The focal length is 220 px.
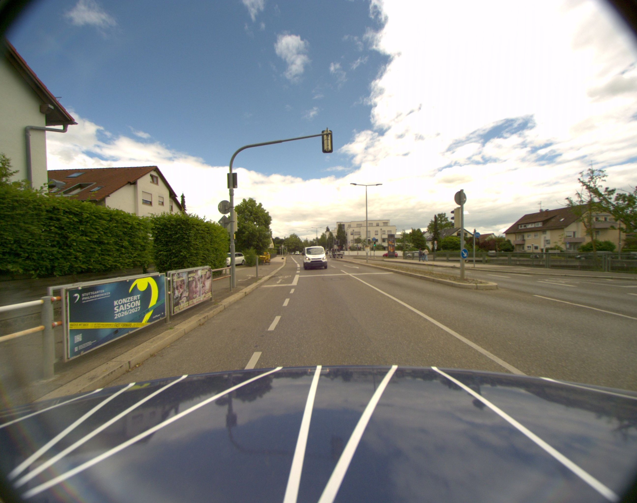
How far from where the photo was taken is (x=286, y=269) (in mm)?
21688

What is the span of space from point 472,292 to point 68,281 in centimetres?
1176

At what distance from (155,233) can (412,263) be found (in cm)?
2449

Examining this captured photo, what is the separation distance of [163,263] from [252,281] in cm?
428

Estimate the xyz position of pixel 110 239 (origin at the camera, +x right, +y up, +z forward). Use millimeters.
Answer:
(-5459, 385, 5846)

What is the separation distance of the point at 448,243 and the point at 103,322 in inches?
2593

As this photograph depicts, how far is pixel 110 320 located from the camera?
3.41 m

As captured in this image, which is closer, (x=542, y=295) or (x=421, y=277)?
(x=542, y=295)

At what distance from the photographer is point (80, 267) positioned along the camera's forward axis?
5.17m

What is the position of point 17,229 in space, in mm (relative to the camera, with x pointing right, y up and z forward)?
(-5448, 438, 4028)

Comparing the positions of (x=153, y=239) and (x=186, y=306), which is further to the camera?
(x=153, y=239)

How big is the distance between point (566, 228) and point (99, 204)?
7552cm

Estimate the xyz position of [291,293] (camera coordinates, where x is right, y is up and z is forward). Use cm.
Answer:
(-114, -160, 913)

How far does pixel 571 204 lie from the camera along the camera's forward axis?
47.0ft

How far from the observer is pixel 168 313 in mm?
4759

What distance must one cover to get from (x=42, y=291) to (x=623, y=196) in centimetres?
2727

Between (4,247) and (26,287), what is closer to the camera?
(4,247)

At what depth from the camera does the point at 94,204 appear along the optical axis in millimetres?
20879

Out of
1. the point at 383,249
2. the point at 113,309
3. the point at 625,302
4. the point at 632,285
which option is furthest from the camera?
the point at 383,249

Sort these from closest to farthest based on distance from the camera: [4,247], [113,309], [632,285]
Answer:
[113,309] < [4,247] < [632,285]

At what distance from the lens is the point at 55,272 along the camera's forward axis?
183 inches

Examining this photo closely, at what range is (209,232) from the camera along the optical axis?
10851 mm

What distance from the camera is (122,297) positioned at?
3606 mm
